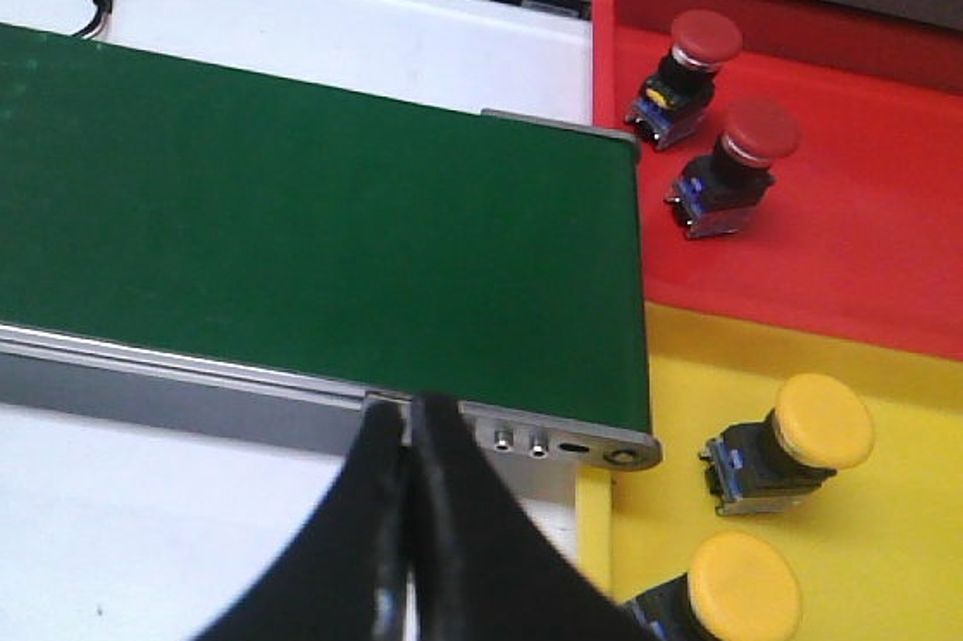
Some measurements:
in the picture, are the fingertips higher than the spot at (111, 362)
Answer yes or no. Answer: No
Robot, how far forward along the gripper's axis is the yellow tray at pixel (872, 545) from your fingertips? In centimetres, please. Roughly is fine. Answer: 21 centimetres
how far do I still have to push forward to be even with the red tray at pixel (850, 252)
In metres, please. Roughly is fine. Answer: 0.34 metres
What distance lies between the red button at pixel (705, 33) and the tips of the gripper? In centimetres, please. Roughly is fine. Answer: 39 centimetres
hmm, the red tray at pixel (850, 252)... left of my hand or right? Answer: Right
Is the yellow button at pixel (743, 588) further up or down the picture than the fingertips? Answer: Down
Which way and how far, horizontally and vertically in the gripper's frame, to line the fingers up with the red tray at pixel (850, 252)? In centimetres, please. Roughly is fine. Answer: 24 centimetres right and 10 centimetres down
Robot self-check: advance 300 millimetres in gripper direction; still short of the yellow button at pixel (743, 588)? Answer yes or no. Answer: No
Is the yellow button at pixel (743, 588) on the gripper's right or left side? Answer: Right
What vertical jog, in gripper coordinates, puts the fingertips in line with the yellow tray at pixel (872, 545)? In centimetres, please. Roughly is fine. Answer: 19 centimetres down
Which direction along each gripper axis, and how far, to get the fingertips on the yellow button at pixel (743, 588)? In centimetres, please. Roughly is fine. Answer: 11 centimetres right, 14 centimetres down and 13 centimetres forward
